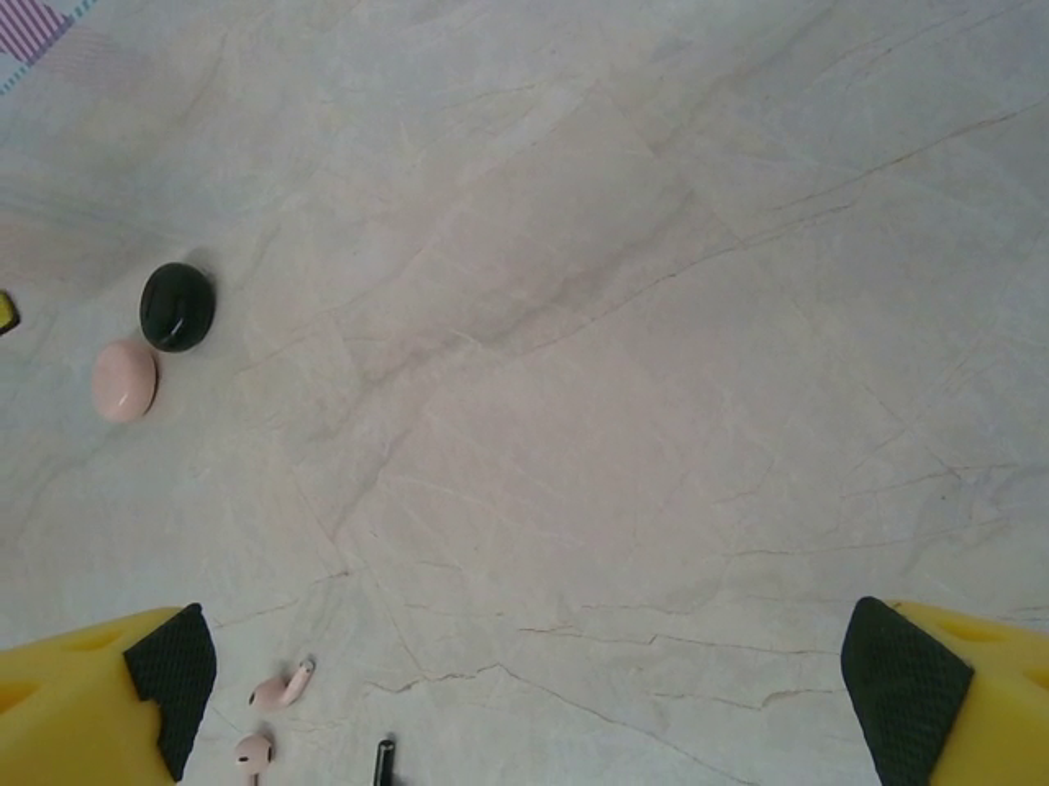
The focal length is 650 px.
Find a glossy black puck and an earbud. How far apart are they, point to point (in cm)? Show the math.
Glossy black puck: at (176, 310), depth ≈ 33.8 cm
Earbud: at (274, 695), depth ≈ 28.0 cm
Offset in the image plane ≈ 19.1 cm
Depth offset = 33.8 − 28.0 = 5.8 cm
Straight-line distance = √(offset in the image plane² + depth offset²) = √(19.1² + 5.8²) = 20.0 cm
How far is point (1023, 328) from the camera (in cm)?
15.4
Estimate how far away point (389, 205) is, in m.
0.28
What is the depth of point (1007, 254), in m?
0.16
